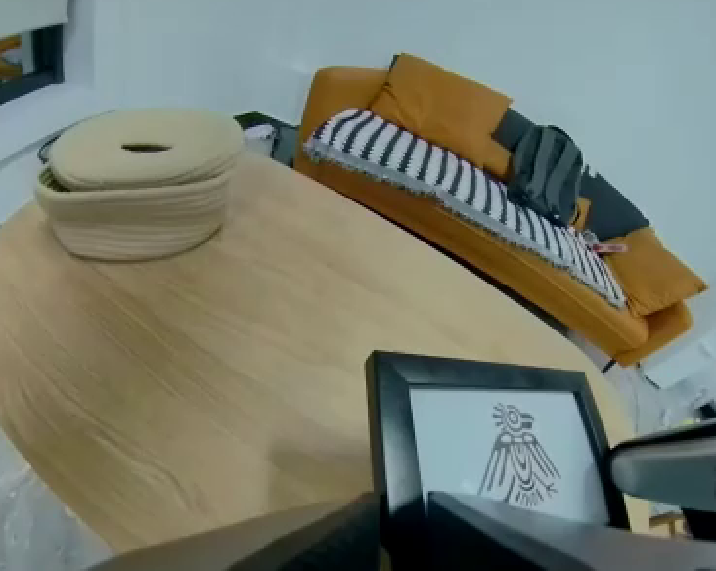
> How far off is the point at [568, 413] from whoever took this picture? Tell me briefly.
The point at [568, 413] sits 4.9 in from the camera.
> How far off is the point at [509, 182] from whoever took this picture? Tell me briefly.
The point at [509, 182] sits 43.3 in from the camera.
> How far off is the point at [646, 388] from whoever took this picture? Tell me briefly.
The point at [646, 388] sits 49.0 in from the camera.
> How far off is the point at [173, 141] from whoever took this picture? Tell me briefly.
The point at [173, 141] sits 11.6 in from the camera.
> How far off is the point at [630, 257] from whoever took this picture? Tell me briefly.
The point at [630, 257] sits 39.5 in from the camera.
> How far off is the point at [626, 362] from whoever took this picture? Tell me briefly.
The point at [626, 362] sits 37.4 in from the camera.
